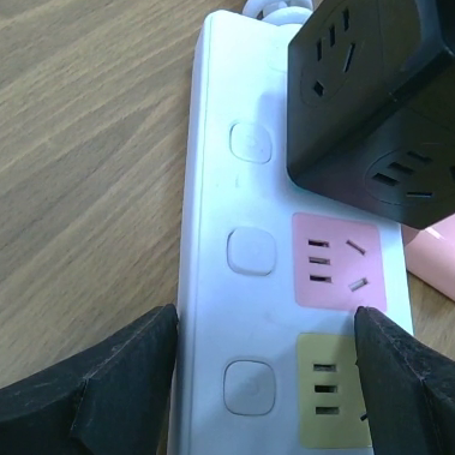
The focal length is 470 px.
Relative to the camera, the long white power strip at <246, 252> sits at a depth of 15 centimeters.
